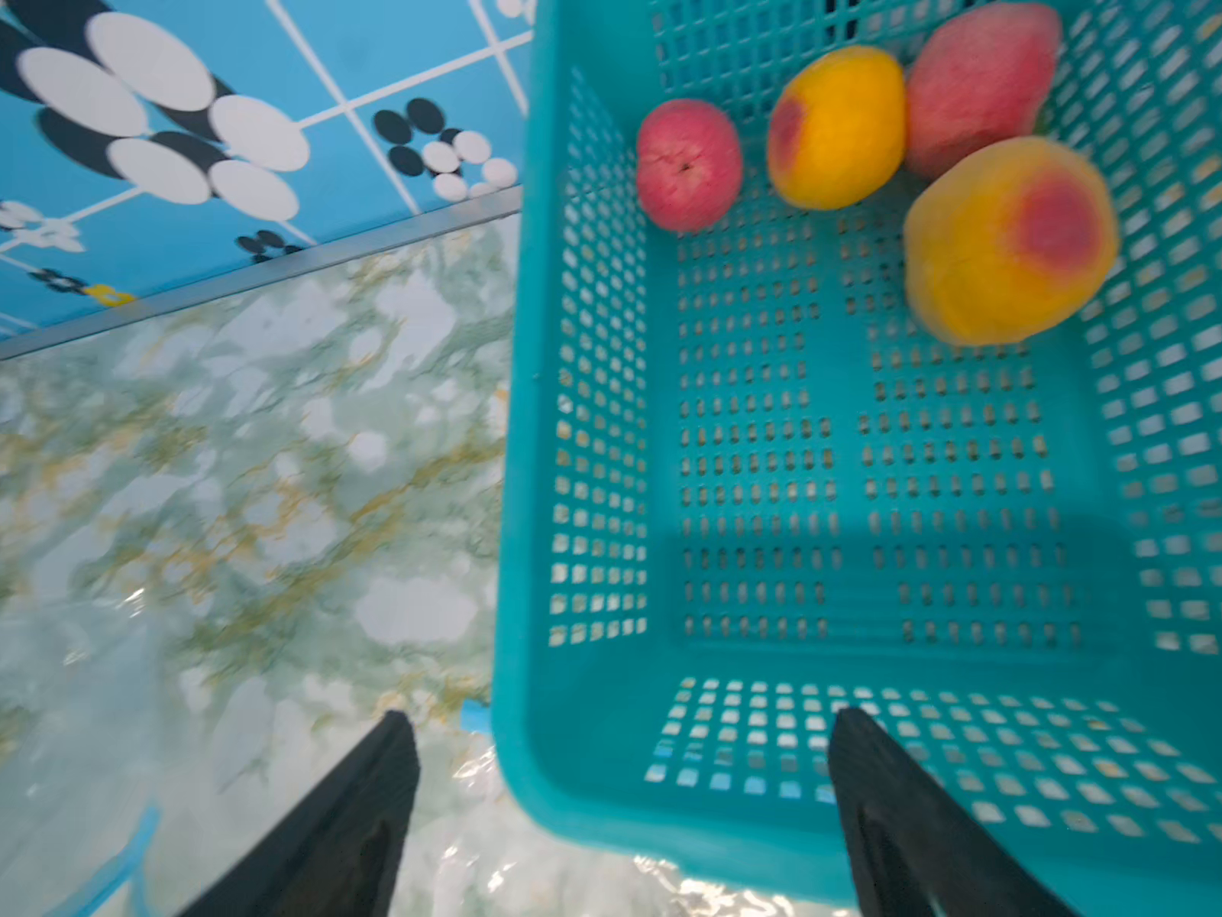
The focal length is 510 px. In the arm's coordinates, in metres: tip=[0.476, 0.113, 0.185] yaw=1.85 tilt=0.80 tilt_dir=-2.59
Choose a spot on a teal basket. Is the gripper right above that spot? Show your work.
Teal basket: at (821, 513)
Going straight down, the gripper lands at: (696, 672)
Error right in the image ≈ 0.061 m
Error up in the image ≈ 0.068 m
Image right, in the arm's axes = (cos(yaw), sin(yaw)) = (cos(1.85), sin(1.85)) = (-0.276, 0.961)
Image up, in the arm's axes = (-sin(yaw), cos(yaw)) = (-0.961, -0.276)
Move = error right * image right + error up * image up = 0.061 * (-0.276, 0.961) + 0.068 * (-0.961, -0.276) = (-0.082, 0.040) m
Goal = tip + move = (0.476, 0.113) + (-0.082, 0.040) = (0.394, 0.153) m
Length of the move = sqrt((-0.082)^2 + 0.040^2) = 0.091 m
Lined up (within 0.02 m)? 0.091 >= 0.02, so no
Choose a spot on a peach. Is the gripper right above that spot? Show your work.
Peach: at (689, 150)
Going straight down, the gripper lands at: (696, 672)
Error right in the image ≈ 0.010 m
Error up in the image ≈ 0.231 m
Image right, in the arm's axes = (cos(yaw), sin(yaw)) = (cos(1.85), sin(1.85)) = (-0.276, 0.961)
Image up, in the arm's axes = (-sin(yaw), cos(yaw)) = (-0.961, -0.276)
Move = error right * image right + error up * image up = 0.010 * (-0.276, 0.961) + 0.231 * (-0.961, -0.276) = (-0.225, -0.054) m
Goal = tip + move = (0.476, 0.113) + (-0.225, -0.054) = (0.251, 0.059) m
Length of the move = sqrt((-0.225)^2 + (-0.054)^2) = 0.231 m
Lined up (within 0.02 m)? 0.231 >= 0.02, so no
